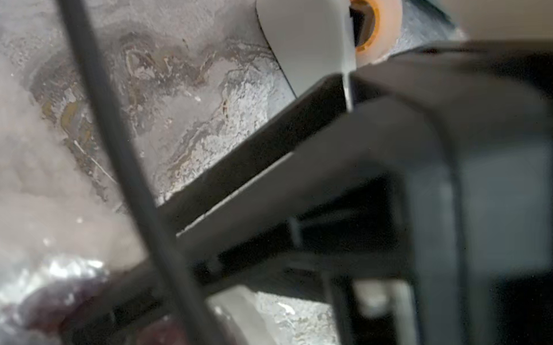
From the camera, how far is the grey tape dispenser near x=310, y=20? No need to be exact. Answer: About 24 cm
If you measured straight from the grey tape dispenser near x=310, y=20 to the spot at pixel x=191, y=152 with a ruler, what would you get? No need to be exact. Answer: About 11 cm
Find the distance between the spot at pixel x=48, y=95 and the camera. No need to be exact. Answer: About 16 cm
